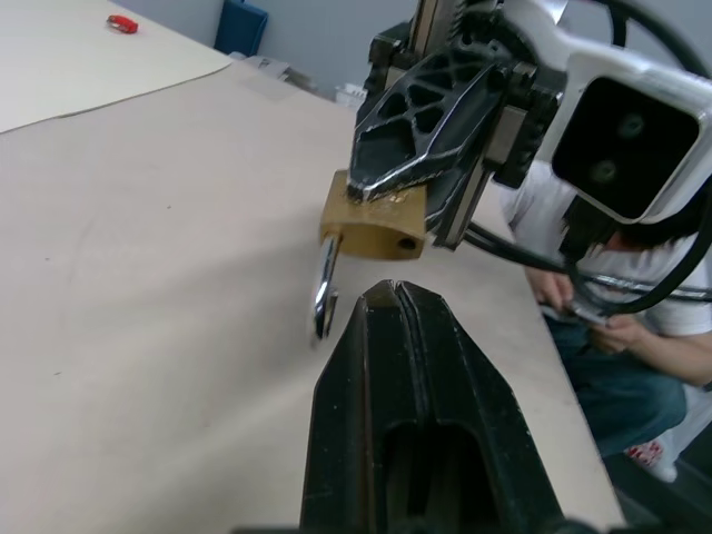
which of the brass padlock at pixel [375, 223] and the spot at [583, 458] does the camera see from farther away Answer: the spot at [583, 458]
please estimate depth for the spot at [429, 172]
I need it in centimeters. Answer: ~11.1 cm
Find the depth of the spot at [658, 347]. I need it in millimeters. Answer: ~874 mm
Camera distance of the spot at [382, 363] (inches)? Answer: ~2.6 in
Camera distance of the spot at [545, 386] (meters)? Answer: ~0.275 m
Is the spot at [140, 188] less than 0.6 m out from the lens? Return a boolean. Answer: true
